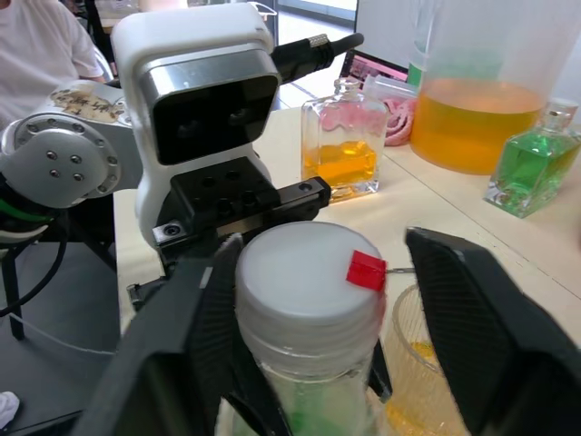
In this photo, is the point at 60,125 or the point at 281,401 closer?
the point at 281,401

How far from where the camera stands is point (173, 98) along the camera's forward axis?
0.311ft

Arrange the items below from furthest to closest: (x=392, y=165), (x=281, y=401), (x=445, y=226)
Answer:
(x=392, y=165) > (x=445, y=226) > (x=281, y=401)

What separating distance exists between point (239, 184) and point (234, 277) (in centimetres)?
4.6

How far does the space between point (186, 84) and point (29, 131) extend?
140 mm

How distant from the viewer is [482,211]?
439mm

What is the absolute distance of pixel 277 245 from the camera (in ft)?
0.356

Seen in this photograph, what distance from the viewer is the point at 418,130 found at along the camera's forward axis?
54.7 centimetres

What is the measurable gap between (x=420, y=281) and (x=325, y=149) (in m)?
0.333

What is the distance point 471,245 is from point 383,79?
64.6cm

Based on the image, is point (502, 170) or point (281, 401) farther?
point (502, 170)

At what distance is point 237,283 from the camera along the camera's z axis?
9.7cm

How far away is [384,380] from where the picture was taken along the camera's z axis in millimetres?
114

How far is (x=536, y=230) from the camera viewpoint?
0.410m

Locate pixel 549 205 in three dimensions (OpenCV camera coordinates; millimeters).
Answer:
(334, -12, 451)

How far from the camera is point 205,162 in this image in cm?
13.7

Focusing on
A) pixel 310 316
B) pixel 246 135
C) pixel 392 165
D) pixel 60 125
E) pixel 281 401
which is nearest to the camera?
pixel 310 316

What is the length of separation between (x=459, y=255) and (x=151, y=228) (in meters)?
0.120

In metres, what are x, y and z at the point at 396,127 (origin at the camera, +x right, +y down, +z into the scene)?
(0.171, -0.141, 0.572)

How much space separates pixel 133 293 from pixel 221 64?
0.091 m

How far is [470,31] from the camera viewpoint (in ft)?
1.451

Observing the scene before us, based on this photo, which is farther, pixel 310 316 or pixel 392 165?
pixel 392 165

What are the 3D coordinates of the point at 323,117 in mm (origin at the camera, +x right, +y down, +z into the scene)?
(39, -112, 410)
